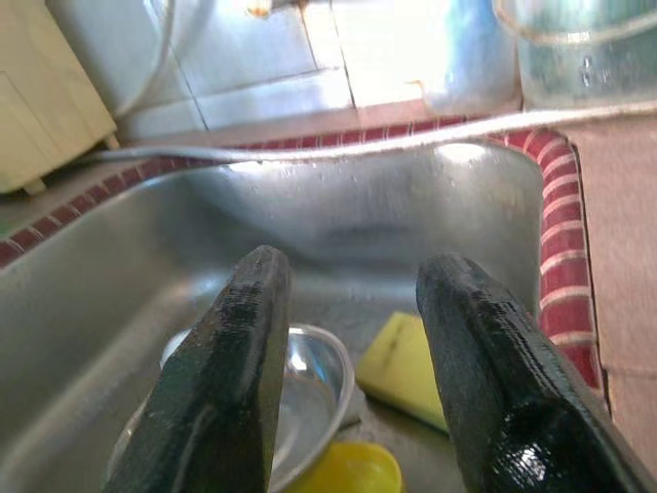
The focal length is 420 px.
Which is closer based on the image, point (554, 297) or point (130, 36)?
point (554, 297)

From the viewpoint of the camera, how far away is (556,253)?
15.2cm

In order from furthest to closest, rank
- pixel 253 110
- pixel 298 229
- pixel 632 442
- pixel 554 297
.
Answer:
1. pixel 253 110
2. pixel 298 229
3. pixel 554 297
4. pixel 632 442

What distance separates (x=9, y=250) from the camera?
1.114 ft

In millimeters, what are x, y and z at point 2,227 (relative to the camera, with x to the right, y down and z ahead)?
(-289, -13, 367)

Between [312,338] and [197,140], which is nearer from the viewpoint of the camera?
[312,338]

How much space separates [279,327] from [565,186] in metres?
0.162

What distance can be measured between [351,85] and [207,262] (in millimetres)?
232

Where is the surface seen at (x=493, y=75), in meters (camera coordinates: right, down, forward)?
(0.109, -0.109, 0.270)

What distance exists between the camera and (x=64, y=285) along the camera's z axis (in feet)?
1.209

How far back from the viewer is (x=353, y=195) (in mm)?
331

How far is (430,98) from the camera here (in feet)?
0.979

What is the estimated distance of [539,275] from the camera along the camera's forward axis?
15.4 centimetres

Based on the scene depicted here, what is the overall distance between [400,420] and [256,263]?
22.3cm

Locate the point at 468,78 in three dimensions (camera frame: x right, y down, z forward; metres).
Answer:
(0.094, -0.109, 0.273)

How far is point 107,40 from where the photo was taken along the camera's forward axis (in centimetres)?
45.6

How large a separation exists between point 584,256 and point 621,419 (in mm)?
64

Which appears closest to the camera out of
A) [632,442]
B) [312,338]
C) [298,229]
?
[632,442]

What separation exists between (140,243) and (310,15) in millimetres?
271

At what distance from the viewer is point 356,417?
11.14 inches

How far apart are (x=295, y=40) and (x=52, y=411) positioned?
390 mm

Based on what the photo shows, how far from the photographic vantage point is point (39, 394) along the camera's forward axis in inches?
13.79

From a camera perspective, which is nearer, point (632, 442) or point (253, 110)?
point (632, 442)
